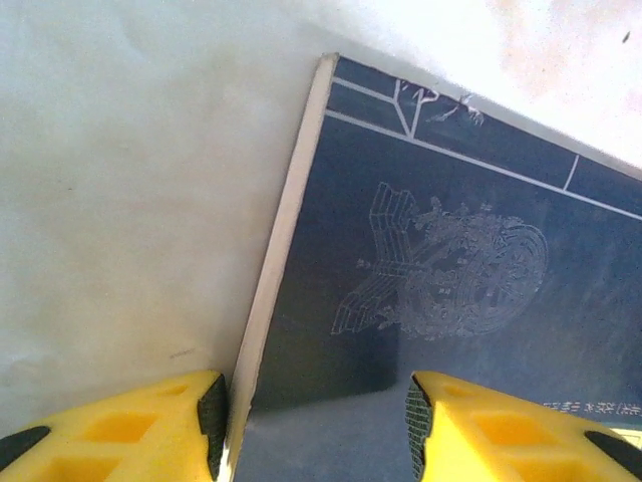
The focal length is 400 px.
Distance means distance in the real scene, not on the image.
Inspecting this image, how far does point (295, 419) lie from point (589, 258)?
9.1 centimetres

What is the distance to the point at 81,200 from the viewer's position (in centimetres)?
6.3

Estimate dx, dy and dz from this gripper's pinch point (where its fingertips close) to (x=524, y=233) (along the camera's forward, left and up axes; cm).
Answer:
(0.1, -5.0, 3.7)

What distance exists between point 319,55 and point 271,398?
66mm

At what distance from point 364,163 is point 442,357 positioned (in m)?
0.055

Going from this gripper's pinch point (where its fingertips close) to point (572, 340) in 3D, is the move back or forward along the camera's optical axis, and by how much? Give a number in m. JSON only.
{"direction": "forward", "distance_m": 0.026}

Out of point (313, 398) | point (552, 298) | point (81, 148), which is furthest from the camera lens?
point (552, 298)

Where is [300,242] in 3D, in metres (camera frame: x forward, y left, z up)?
(0.071, 0.003, 0.000)

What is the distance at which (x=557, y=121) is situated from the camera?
0.095 meters

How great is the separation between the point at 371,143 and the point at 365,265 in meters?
0.024

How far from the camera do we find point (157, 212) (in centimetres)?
6.8

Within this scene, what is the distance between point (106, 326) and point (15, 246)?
2.1cm

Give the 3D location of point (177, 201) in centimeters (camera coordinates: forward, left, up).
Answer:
(6.9, 2.4, 0.8)

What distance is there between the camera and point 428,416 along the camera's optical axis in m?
0.077

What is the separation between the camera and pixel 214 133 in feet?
0.219

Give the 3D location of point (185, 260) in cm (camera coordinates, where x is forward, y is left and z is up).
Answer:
(7.4, 2.4, -0.3)

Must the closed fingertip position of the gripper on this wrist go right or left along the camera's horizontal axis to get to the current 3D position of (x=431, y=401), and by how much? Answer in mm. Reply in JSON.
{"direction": "right", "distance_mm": 22}

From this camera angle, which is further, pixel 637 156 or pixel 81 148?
pixel 637 156

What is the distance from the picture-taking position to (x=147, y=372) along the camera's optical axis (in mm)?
80

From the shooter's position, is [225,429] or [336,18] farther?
[225,429]

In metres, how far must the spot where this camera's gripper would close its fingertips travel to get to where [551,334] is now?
0.072

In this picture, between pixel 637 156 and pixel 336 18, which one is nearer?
pixel 336 18

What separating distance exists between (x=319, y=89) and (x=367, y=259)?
33 mm

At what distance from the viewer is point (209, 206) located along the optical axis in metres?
0.071

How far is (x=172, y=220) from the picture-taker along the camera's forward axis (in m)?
0.070

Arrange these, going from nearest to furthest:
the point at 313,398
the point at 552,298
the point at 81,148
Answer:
the point at 81,148 < the point at 313,398 < the point at 552,298

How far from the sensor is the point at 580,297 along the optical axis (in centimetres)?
11.4
